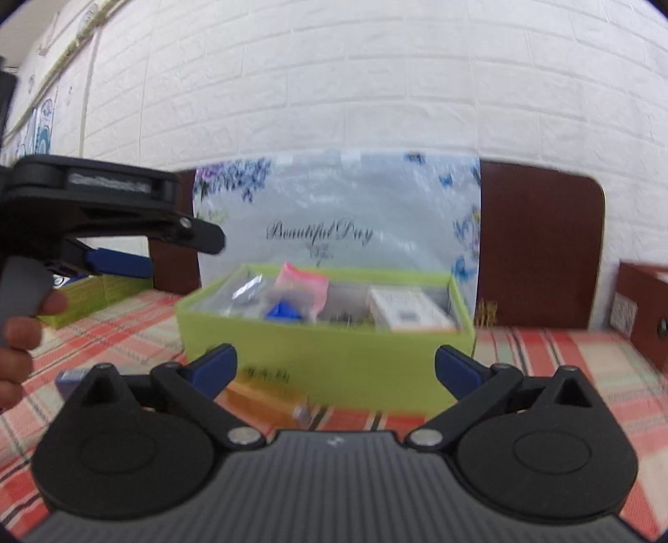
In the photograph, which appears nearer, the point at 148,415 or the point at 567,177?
the point at 148,415

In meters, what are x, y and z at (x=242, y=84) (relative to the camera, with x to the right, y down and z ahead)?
(-0.163, -0.330, 0.465)

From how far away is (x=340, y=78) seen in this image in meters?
0.417

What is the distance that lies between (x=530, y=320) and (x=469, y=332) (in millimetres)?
253

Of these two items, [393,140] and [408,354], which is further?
[393,140]

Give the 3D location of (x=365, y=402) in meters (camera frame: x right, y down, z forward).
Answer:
(0.027, 0.114, 0.250)

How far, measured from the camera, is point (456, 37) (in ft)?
1.136

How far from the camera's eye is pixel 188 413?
6.2cm

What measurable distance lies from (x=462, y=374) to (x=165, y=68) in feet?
2.480

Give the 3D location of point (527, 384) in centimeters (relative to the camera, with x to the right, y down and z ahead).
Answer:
(5.9, 3.5, 7.7)

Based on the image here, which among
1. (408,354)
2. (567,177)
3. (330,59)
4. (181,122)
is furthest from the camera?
(181,122)

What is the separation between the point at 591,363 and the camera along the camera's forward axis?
0.874ft

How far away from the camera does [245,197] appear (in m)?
0.480

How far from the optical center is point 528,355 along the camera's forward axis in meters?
0.312

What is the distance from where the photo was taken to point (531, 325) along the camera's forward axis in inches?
15.28

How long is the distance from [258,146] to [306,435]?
504 mm

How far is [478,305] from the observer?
1.343 feet

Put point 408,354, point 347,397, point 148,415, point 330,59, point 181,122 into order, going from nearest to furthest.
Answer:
point 148,415 → point 408,354 → point 347,397 → point 330,59 → point 181,122

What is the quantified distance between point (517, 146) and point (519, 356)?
11.31 inches

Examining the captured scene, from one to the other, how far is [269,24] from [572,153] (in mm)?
549

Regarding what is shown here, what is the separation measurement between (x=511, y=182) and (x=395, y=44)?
0.885 feet

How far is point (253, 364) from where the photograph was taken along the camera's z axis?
0.872ft

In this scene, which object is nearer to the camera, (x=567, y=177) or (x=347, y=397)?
(x=347, y=397)
